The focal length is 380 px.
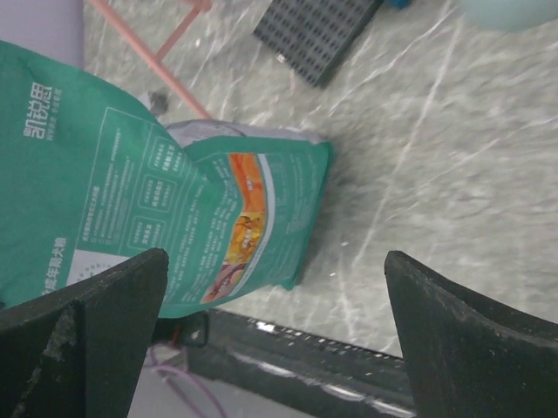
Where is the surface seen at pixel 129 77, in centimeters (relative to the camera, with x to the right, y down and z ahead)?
(-27.9, -24.6, 71.1)

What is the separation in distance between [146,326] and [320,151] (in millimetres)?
343

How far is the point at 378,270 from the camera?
472 millimetres

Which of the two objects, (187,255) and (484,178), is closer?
(187,255)

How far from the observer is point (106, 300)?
0.101 metres

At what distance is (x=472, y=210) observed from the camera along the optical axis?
40.8cm

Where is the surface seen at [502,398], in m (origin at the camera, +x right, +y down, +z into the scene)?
(0.040, 0.034, 0.066)

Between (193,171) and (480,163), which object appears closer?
(193,171)

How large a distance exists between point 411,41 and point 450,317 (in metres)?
0.423

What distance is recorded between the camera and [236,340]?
0.605 m

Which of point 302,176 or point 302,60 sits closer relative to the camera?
point 302,176

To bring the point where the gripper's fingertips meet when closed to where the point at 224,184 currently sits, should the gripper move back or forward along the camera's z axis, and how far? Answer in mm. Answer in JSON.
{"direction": "forward", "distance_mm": 185}

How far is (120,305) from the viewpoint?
0.358 feet

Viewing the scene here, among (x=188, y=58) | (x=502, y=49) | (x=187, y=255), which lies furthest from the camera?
(x=188, y=58)

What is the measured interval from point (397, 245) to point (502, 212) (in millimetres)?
120

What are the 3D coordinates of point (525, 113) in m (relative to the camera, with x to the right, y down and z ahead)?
(0.251, -0.097, 0.374)

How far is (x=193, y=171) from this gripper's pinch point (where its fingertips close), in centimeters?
18.2

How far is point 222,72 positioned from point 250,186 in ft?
1.005

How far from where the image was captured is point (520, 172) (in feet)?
1.248

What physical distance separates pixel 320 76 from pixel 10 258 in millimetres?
376

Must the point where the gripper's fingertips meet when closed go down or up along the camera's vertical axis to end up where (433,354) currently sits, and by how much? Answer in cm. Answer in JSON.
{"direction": "down", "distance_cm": 2.0}

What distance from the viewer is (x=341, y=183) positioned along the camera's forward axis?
0.491m

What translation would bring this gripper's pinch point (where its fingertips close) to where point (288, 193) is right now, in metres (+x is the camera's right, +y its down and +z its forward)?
(0.011, -0.034, 0.249)

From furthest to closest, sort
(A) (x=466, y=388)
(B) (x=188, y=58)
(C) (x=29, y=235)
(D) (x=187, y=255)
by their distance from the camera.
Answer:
(B) (x=188, y=58), (D) (x=187, y=255), (C) (x=29, y=235), (A) (x=466, y=388)

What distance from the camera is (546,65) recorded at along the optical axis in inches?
14.23

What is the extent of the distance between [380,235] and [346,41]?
0.242 metres

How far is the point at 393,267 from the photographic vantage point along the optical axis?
13.6cm
